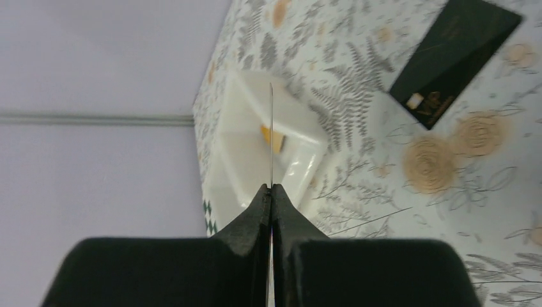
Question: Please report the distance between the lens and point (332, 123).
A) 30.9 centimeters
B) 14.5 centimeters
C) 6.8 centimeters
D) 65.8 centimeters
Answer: A

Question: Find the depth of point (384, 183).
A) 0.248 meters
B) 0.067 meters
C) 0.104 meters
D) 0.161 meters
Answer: A

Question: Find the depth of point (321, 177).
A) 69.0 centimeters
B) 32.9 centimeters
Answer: B

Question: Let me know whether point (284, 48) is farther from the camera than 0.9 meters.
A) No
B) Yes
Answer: A

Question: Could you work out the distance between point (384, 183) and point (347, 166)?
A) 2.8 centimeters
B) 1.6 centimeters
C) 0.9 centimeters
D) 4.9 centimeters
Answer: D

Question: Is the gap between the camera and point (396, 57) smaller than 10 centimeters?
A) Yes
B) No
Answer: B

